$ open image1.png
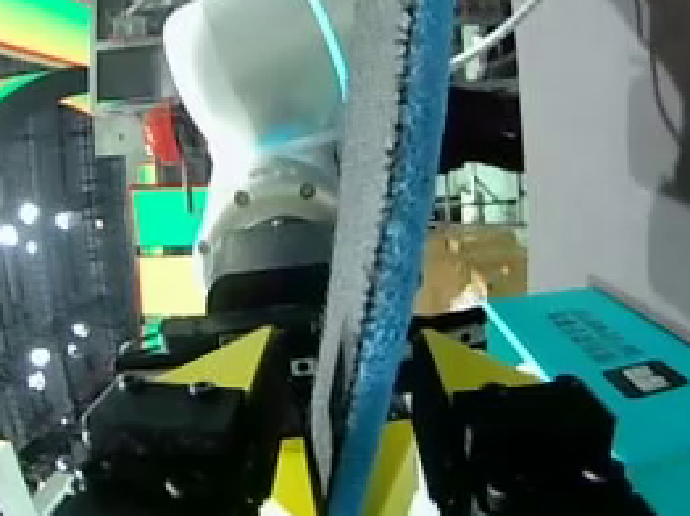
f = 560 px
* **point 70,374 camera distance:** 651 cm.
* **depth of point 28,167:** 562 cm.
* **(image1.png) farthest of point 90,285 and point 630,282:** Point 90,285.
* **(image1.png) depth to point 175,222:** 700 cm.
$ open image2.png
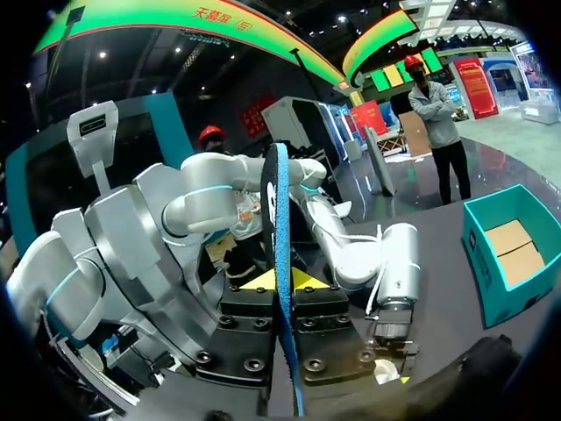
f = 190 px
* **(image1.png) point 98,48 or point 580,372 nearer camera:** Point 580,372.
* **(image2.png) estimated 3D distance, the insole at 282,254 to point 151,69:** 612 cm.
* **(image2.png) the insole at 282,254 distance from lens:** 10 cm.
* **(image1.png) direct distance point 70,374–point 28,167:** 268 cm.
